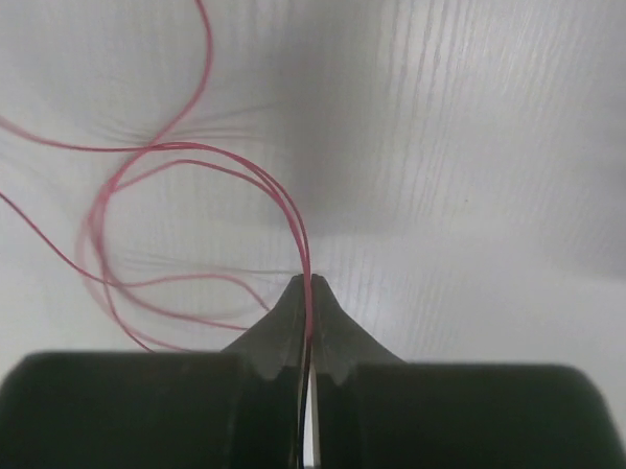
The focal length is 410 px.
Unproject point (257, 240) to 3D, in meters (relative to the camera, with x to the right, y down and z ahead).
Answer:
(-0.025, 0.003, 0.184)

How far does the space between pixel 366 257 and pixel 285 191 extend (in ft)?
0.16

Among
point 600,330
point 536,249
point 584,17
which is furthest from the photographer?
point 600,330

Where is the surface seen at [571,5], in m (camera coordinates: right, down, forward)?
(0.086, -0.076, 0.136)

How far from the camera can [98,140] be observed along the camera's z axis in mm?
163

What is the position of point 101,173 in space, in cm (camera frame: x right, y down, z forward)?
(-8.9, -2.6, 17.0)

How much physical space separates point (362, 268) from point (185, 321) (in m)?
0.10

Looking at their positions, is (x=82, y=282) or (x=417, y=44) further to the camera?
(x=82, y=282)

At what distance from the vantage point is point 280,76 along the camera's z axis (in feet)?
0.49

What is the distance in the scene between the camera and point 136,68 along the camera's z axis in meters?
0.15

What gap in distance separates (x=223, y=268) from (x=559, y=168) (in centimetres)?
15.1

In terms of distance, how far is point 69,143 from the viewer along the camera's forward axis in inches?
6.48

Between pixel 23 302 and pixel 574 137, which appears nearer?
pixel 574 137

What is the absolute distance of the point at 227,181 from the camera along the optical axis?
0.17m

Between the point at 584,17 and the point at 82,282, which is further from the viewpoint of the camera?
the point at 82,282

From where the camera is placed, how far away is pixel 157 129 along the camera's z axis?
0.16 meters

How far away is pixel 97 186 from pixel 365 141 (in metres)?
0.12

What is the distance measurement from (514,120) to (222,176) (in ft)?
0.38

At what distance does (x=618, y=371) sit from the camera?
0.22 meters

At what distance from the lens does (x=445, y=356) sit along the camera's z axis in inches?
8.53

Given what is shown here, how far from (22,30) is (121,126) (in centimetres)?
4.4

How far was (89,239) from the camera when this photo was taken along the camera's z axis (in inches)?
7.35

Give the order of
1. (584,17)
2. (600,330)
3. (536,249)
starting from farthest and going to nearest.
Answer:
(600,330), (536,249), (584,17)
